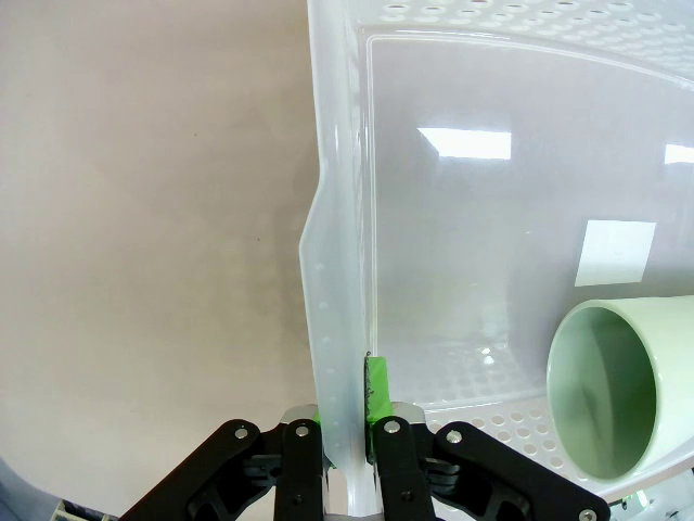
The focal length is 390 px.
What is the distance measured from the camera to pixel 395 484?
0.273 feet

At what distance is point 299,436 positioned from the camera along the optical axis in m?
0.098

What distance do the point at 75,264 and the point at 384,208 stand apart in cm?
16.4

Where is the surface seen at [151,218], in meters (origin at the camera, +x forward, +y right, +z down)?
(0.166, -0.090, -0.022)

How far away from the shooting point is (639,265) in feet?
0.587

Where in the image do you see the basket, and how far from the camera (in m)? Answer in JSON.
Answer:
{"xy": [336, 217], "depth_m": 0.093}

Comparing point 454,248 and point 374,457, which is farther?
point 454,248

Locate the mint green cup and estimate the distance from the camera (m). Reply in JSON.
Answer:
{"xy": [618, 391], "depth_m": 0.183}

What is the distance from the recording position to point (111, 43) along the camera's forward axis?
129mm

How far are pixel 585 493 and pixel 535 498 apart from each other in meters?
0.013

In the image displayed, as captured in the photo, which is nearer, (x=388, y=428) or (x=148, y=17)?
(x=388, y=428)

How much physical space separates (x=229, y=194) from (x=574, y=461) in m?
0.218

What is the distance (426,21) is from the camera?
0.417 feet

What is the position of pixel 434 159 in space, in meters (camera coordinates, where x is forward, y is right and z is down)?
(0.156, 0.036, -0.044)

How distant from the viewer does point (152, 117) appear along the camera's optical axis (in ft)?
0.477

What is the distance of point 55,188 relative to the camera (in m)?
0.158

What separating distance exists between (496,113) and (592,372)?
15.7 cm

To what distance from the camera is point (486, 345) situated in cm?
19.8
